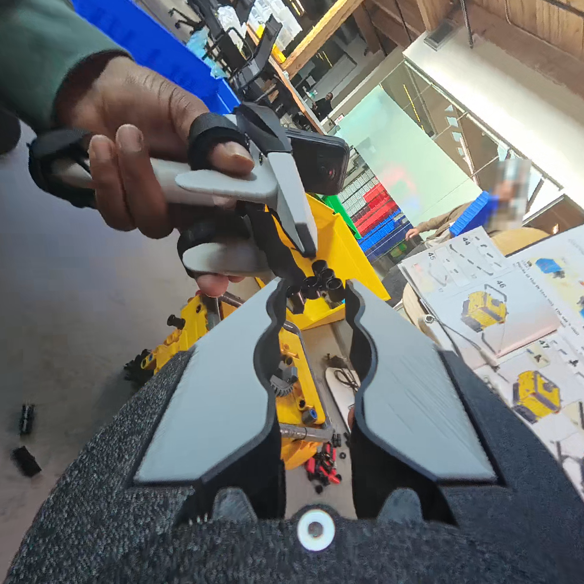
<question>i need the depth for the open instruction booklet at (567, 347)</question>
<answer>0.371 m</answer>
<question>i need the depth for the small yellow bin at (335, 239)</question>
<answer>0.713 m</answer>
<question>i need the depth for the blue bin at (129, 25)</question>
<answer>0.492 m</answer>
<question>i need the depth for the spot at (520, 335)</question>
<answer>0.385 m</answer>
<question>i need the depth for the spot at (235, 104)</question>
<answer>0.658 m</answer>
